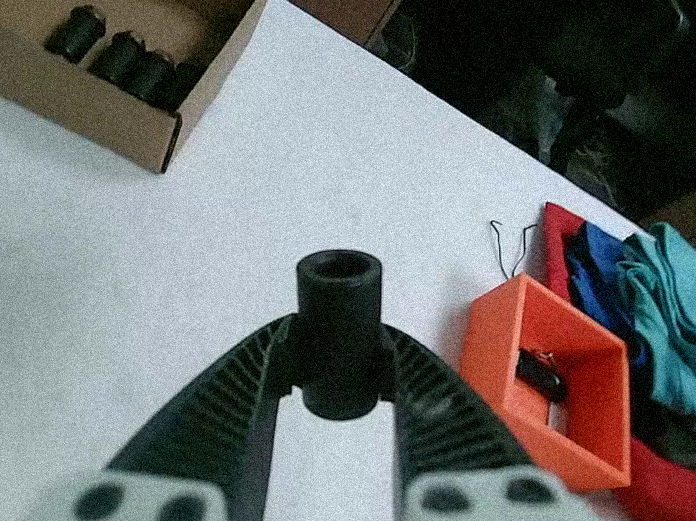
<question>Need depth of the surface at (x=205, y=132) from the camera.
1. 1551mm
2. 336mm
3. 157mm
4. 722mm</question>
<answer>2. 336mm</answer>
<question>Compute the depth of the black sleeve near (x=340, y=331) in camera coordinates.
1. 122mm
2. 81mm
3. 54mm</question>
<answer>1. 122mm</answer>
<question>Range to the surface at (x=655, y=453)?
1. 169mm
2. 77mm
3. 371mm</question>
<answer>3. 371mm</answer>
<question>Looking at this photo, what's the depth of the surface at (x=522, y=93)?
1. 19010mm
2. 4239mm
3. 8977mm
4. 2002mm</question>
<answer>4. 2002mm</answer>
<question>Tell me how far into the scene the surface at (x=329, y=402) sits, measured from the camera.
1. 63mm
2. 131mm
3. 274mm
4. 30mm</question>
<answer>2. 131mm</answer>
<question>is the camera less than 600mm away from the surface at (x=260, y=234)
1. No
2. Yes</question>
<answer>2. Yes</answer>
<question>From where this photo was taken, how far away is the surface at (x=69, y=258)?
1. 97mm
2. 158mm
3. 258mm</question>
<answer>3. 258mm</answer>
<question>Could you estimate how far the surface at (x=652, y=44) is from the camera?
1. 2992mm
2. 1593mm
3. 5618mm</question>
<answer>2. 1593mm</answer>
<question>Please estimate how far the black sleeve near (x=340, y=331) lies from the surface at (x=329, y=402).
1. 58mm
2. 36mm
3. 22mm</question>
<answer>3. 22mm</answer>
